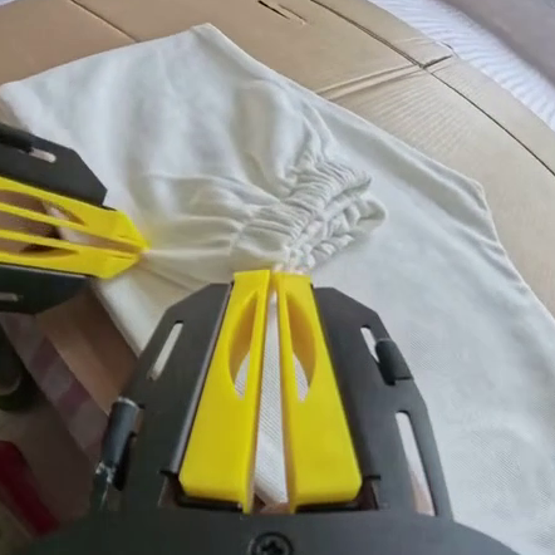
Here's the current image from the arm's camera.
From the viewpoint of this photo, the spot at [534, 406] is 329 millimetres away.
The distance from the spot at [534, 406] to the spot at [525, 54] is 3055 millimetres.
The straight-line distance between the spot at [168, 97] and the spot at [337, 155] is 227 millimetres.
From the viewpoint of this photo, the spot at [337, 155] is 401 millimetres away.
